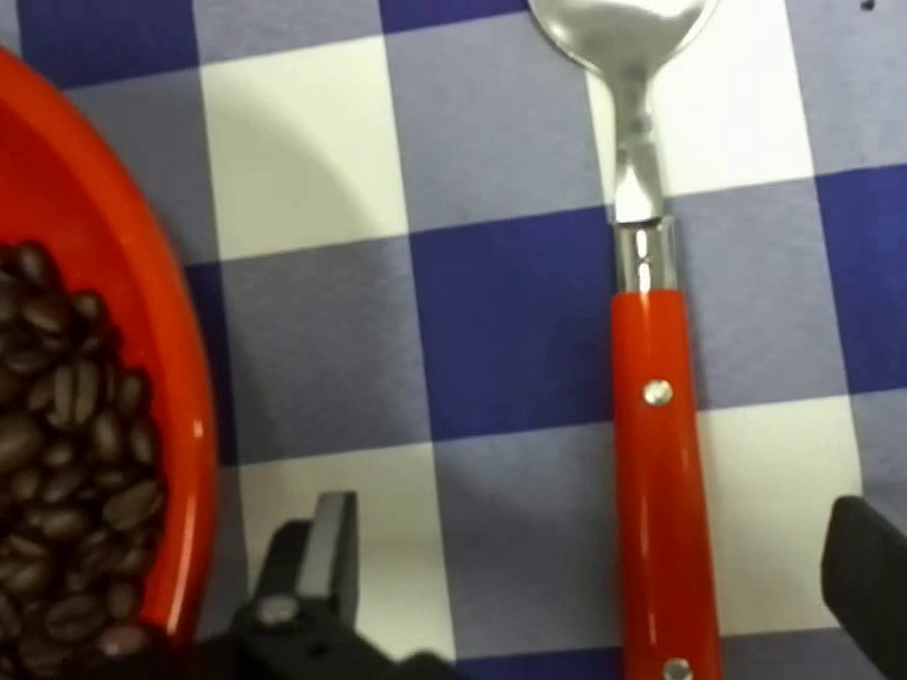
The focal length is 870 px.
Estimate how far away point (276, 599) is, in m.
0.120
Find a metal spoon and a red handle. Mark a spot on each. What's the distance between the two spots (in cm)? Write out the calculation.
Metal spoon: at (621, 37), depth ≈ 17.1 cm
Red handle: at (664, 520), depth ≈ 15.9 cm
Offset in the image plane ≈ 9.4 cm
Depth offset = 17.1 - 15.9 = 1.2 cm
Distance = sqrt(offset in the image plane^2 + depth offset^2) = sqrt(9.4^2 + 1.2^2) = 9.5 cm
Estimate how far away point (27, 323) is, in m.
0.169
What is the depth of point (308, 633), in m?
0.114
